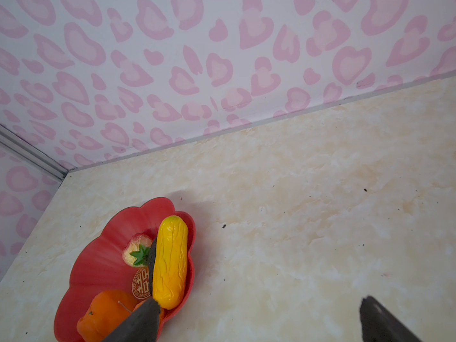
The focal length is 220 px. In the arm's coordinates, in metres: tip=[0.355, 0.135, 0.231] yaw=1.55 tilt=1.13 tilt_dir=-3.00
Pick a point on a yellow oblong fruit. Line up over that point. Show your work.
Yellow oblong fruit: at (170, 260)
Going straight down, the gripper lands at: (315, 341)
Gap right in the picture: about -0.180 m
Gap up in the picture: about 0.089 m
Picture right, in the arm's axes = (cos(yaw), sin(yaw)) = (cos(1.55), sin(1.55)) = (0.021, 1.000)
Picture up, in the arm's axes = (-sin(yaw), cos(yaw)) = (-1.000, 0.021)
Move = gap right * picture right + gap up * picture up = -0.180 * (0.021, 1.000) + 0.089 * (-1.000, 0.021) = (-0.093, -0.178) m
New position = tip + move = (0.355, 0.135) + (-0.093, -0.178) = (0.262, -0.043) m
Length of the move = sqrt((-0.093)^2 + (-0.178)^2) = 0.201 m
Lined up to begin with (within 0.02 m)? 0.201 >= 0.02, so no
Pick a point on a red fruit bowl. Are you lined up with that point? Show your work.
Red fruit bowl: at (94, 260)
Going straight down, the gripper lands at: (315, 341)
Gap right in the picture: about -0.378 m
Gap up in the picture: about 0.121 m
Picture right, in the arm's axes = (cos(yaw), sin(yaw)) = (cos(1.55), sin(1.55)) = (0.021, 1.000)
Picture up, in the arm's axes = (-sin(yaw), cos(yaw)) = (-1.000, 0.021)
Move = gap right * picture right + gap up * picture up = -0.378 * (0.021, 1.000) + 0.121 * (-1.000, 0.021) = (-0.129, -0.375) m
New position = tip + move = (0.355, 0.135) + (-0.129, -0.375) = (0.226, -0.240) m
Length of the move = sqrt((-0.129)^2 + (-0.375)^2) = 0.397 m
Lined up (within 0.02 m)? 0.397 >= 0.02, so no
